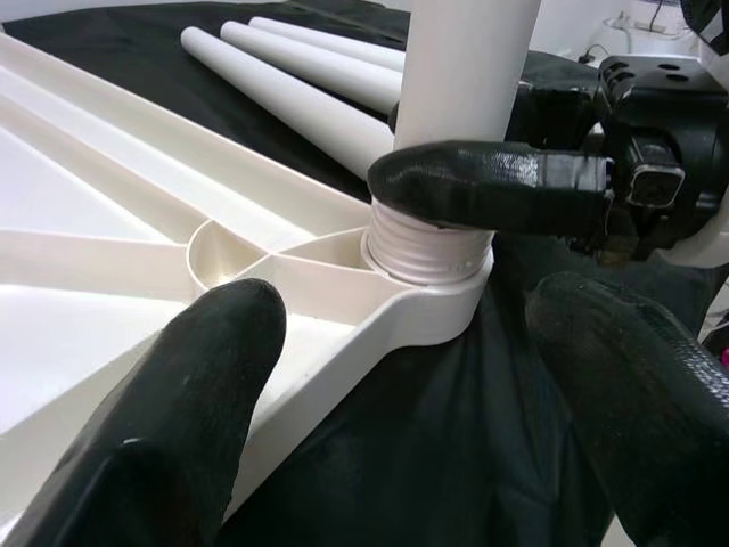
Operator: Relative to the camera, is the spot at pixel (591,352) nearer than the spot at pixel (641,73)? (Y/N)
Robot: Y
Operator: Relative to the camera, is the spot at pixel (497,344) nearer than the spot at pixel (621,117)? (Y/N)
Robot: N
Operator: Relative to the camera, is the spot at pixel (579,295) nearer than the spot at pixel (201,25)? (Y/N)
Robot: Y
